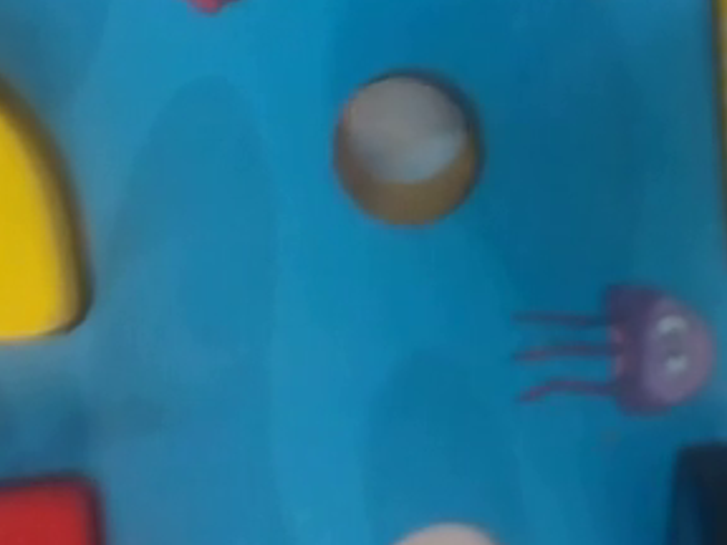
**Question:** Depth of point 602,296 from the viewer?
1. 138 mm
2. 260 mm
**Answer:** 1.

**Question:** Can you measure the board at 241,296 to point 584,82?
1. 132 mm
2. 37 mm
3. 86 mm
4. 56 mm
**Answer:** 2.

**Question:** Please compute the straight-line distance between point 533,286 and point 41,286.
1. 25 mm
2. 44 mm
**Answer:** 2.

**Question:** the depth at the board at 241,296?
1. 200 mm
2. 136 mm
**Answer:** 2.

